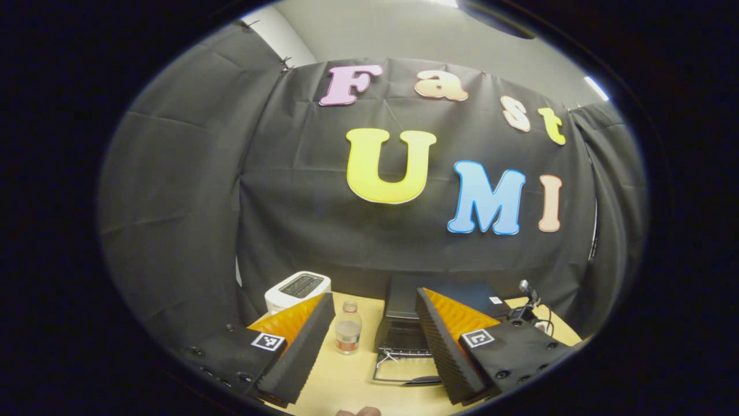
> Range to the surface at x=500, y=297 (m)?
0.395m.
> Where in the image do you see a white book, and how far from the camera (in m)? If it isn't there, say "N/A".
N/A
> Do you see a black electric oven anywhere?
Yes.
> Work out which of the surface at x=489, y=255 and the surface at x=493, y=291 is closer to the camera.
The surface at x=493, y=291.
